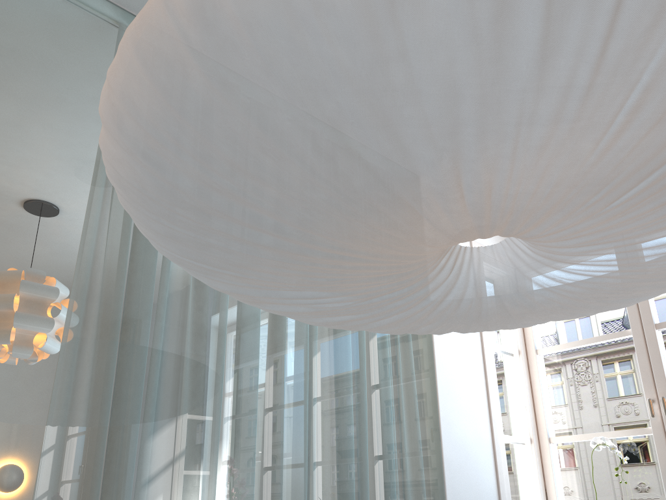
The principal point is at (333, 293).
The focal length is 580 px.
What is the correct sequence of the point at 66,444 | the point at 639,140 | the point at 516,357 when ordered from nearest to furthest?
the point at 639,140 → the point at 66,444 → the point at 516,357

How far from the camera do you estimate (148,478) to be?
5.72ft

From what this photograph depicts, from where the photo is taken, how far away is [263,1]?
64 centimetres

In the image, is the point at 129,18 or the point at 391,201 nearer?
the point at 391,201

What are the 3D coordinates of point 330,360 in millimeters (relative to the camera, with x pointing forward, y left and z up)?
(2404, 12, -280)

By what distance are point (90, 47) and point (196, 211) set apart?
1.40 meters

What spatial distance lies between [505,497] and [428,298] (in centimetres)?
212

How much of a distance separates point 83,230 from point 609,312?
64.0 meters

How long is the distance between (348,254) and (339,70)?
1.32ft

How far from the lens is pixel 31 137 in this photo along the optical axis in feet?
5.83

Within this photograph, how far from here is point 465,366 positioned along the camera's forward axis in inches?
122

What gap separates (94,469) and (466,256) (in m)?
1.20

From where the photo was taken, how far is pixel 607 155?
2.53ft

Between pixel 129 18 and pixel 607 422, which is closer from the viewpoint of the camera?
pixel 129 18

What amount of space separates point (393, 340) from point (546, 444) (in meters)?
1.32

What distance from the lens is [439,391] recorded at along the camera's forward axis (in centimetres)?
287

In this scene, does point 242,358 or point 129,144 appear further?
point 242,358

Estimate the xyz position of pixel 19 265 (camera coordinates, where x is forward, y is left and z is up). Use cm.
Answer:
(165, 90, 8)

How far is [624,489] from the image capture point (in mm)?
54724

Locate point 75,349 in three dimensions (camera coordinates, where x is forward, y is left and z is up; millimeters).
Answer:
(1696, 760, -165)

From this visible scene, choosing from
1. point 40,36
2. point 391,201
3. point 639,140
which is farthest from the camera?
point 40,36

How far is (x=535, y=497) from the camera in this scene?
19495 millimetres

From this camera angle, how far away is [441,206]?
0.87m
